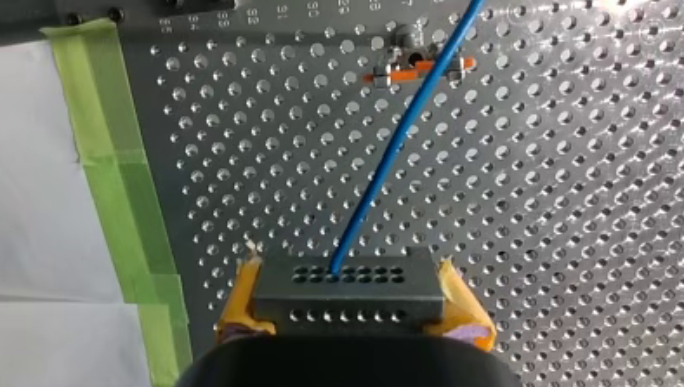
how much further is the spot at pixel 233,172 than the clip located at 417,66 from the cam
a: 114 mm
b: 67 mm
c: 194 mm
c
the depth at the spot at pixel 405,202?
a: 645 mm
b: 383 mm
b
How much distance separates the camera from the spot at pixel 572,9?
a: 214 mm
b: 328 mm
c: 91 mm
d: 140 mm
b
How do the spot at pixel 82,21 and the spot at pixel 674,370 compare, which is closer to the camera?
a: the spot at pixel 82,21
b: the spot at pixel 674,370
a
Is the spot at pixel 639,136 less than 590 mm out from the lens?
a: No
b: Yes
b
